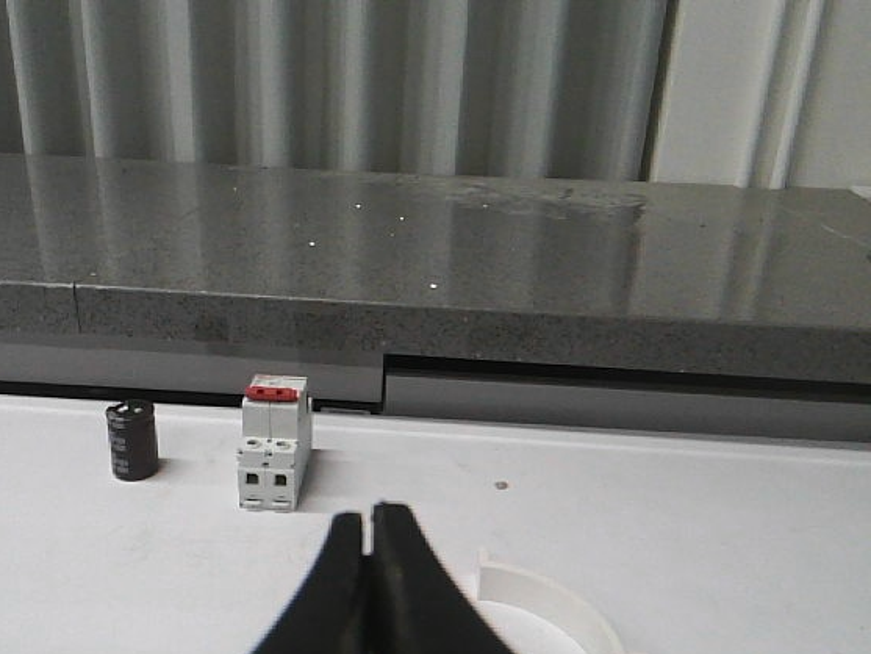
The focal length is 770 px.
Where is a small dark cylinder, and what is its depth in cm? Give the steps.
Pixel: (132, 440)
Edges: (129, 401), (136, 480)
Apparent size = √((136 − 129)² + (480 − 401)²) = 79 px
True size ≈ 5.3 cm
Depth = focal length × true size ÷ apparent size = 770 × 5.3 ÷ 79 = 51.7 cm
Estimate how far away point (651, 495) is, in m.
0.506
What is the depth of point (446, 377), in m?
0.586
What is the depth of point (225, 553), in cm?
43.7
